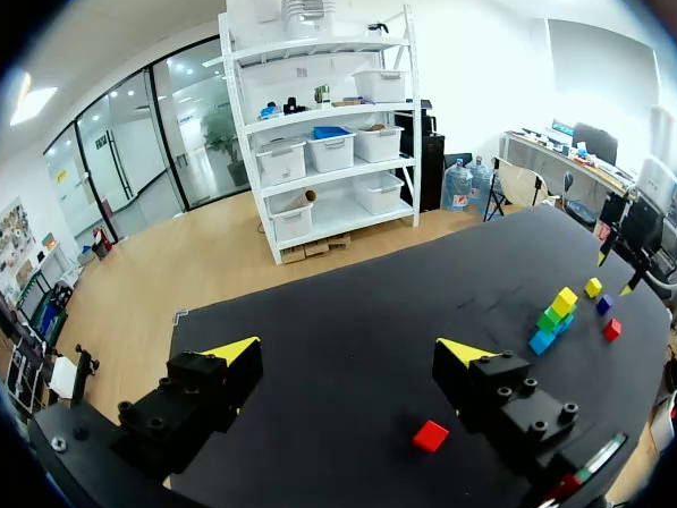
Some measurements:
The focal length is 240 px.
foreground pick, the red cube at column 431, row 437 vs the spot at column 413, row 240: red cube at column 431, row 437
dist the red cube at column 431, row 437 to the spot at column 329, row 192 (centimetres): 189.9
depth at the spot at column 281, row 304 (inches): 16.3
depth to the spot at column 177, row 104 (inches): 75.8
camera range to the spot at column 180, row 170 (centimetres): 243.4
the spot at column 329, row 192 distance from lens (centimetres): 194.0
